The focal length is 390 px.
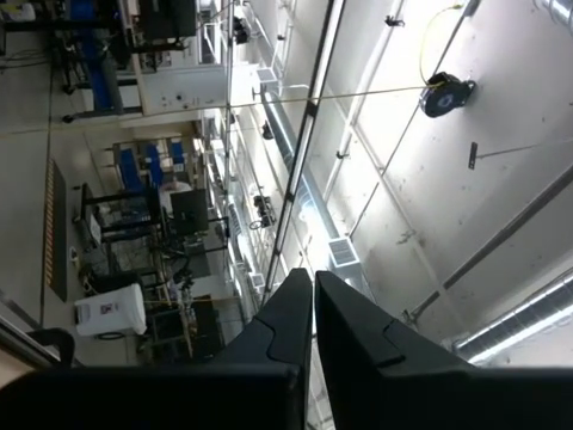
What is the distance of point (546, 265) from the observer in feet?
8.148

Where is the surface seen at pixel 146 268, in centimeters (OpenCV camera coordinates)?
(-190.5, 72.1, 519.3)

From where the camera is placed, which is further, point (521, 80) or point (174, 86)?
point (174, 86)

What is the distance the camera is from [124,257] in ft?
17.124

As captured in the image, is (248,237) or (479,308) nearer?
(479,308)

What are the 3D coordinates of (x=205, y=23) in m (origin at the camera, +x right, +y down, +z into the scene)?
(-1.170, -2.774, 5.574)

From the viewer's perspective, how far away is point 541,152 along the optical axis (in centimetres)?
239.0

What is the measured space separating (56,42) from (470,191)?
415.9 cm

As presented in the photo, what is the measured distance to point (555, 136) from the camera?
2.291 metres

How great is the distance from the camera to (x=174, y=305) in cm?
520.1

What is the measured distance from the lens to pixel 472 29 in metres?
2.691

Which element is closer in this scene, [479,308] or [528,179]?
[528,179]

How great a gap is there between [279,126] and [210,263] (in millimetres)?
2108

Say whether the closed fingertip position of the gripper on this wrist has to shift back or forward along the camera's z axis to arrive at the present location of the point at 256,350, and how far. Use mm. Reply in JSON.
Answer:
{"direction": "back", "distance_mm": 47}

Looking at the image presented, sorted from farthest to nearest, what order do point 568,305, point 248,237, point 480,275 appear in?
point 248,237 → point 480,275 → point 568,305

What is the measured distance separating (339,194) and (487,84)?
7.875 feet

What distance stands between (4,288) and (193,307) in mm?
3031

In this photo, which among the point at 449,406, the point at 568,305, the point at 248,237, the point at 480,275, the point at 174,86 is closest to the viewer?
the point at 449,406

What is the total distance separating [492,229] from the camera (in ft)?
9.281

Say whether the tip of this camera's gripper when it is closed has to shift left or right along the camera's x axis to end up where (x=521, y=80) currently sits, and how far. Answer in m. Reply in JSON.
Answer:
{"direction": "right", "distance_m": 1.454}

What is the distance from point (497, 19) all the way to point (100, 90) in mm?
4058

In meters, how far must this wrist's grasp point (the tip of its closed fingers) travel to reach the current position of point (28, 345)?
0.570

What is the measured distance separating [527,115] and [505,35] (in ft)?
1.748

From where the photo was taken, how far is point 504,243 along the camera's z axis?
9.033 feet

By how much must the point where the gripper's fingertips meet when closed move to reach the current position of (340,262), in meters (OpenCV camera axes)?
(0.623, 0.532, 4.431)

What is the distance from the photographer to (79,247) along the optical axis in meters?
4.204

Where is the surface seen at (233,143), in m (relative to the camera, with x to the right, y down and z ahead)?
(-0.770, -1.023, 5.581)
